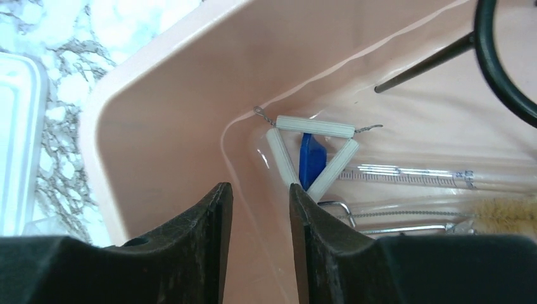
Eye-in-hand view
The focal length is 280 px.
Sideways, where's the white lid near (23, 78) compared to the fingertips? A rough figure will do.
30 cm left or so.
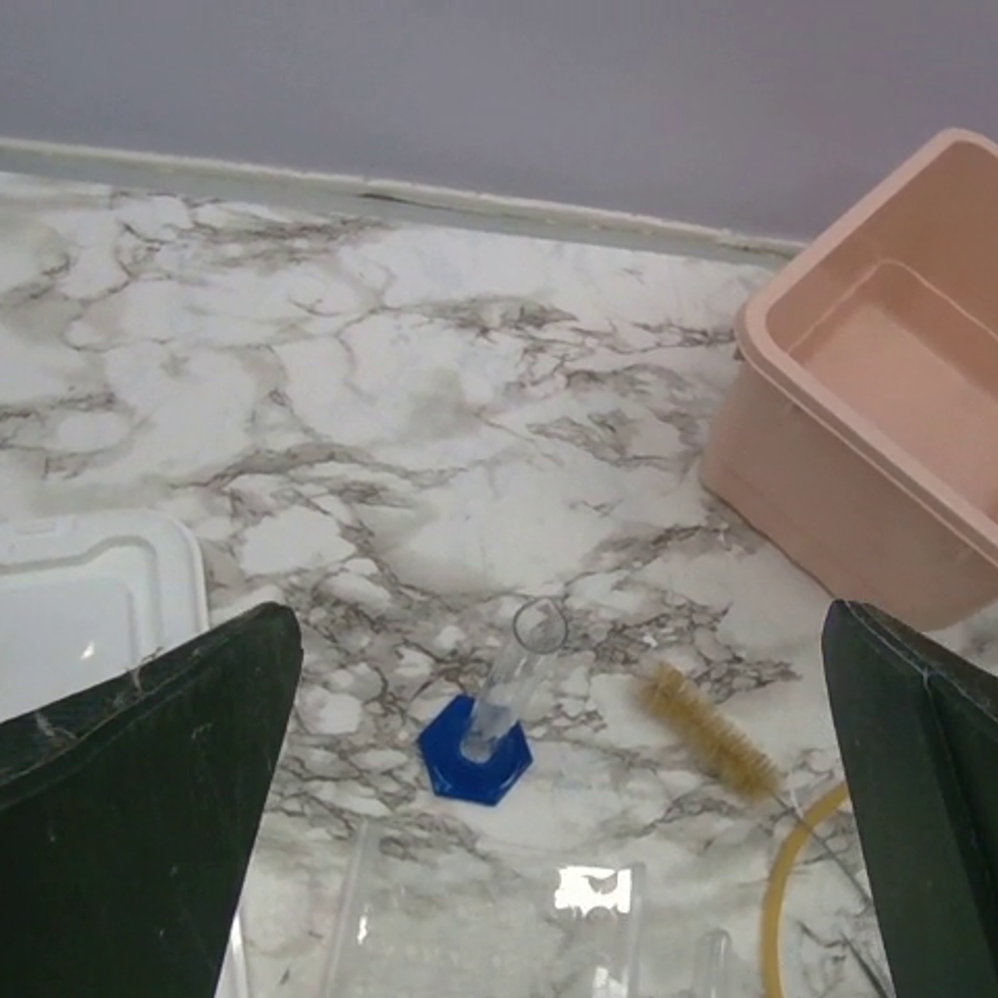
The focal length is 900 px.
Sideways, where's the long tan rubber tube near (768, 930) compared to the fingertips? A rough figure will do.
9 cm right or so.
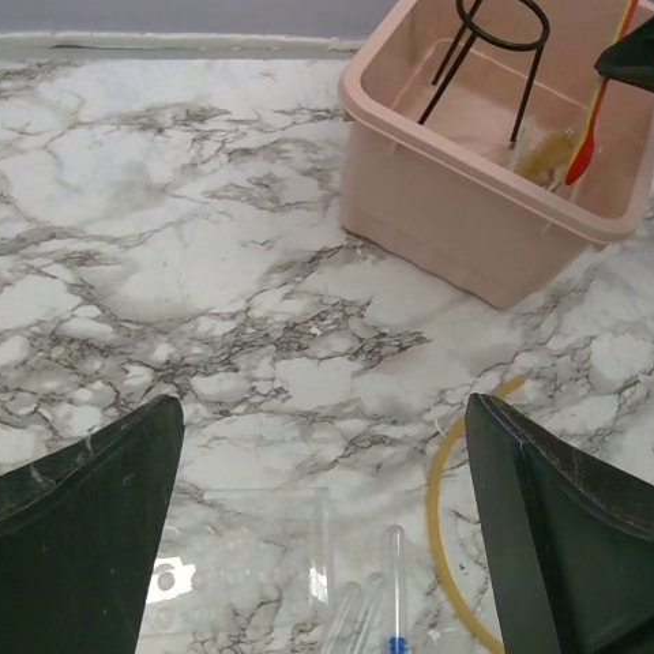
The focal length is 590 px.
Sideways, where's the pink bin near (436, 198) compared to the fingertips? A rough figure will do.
7 cm right or so.
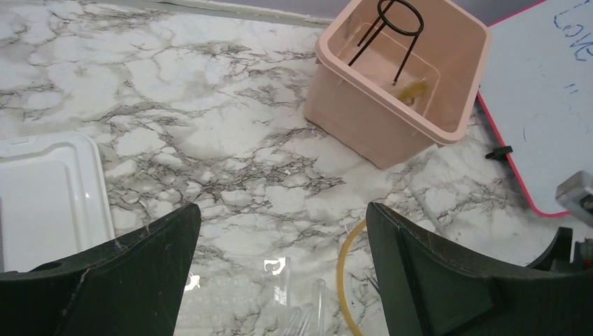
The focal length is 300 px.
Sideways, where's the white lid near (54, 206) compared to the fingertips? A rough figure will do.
26 cm left or so.
